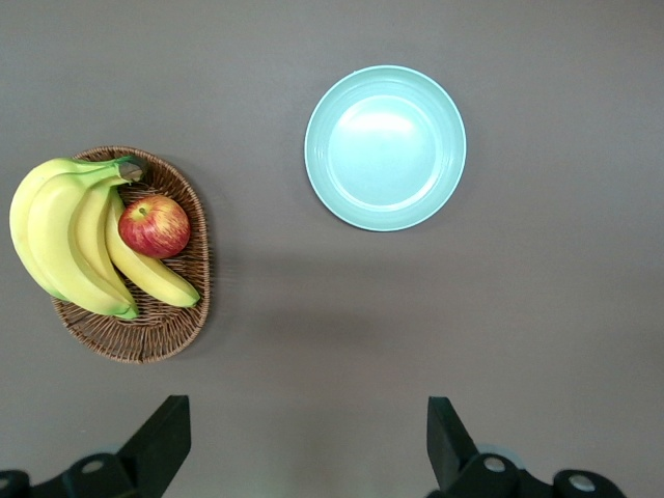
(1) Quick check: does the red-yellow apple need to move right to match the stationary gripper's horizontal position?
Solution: yes
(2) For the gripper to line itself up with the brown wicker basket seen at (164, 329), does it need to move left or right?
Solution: left
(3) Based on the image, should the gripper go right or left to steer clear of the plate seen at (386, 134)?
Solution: left
